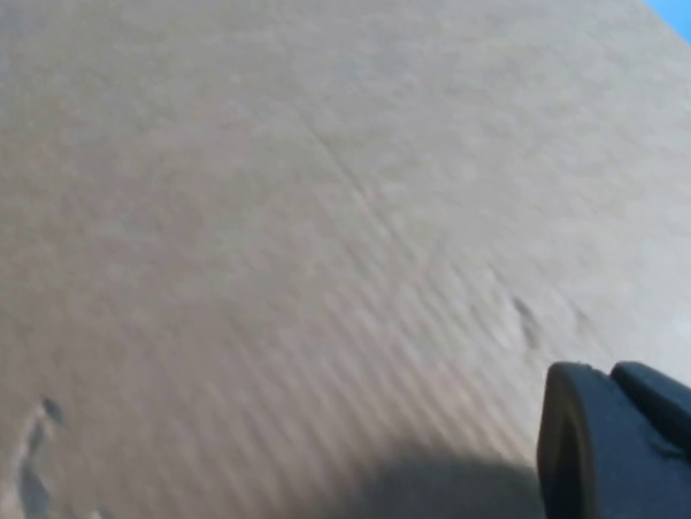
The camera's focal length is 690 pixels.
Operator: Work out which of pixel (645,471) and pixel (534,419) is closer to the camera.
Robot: Pixel (645,471).
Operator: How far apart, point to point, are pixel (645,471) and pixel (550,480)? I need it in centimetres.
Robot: 3.1 cm.
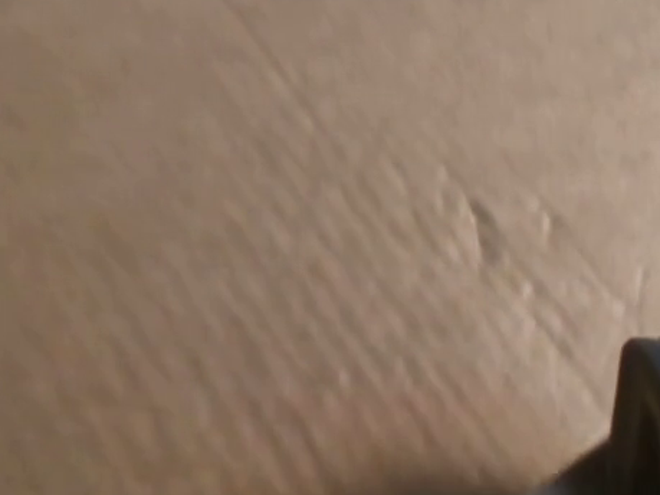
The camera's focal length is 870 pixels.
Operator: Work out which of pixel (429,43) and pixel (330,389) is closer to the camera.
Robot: Pixel (330,389).
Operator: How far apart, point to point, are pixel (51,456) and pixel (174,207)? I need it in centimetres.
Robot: 4.4 cm.
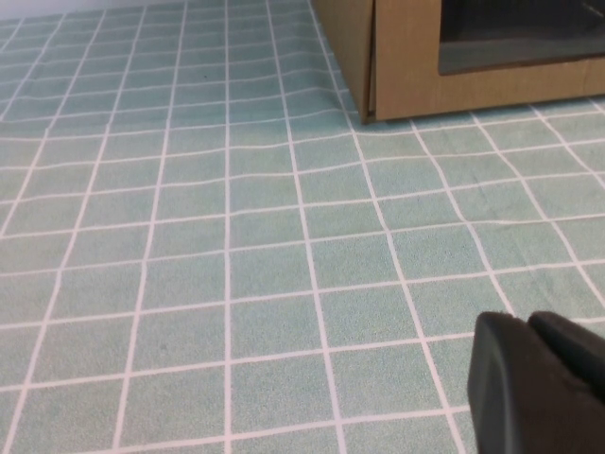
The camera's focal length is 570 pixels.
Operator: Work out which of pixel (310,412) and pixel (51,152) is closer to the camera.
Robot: Pixel (310,412).
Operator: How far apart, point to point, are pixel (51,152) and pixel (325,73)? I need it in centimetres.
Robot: 23.7 cm.
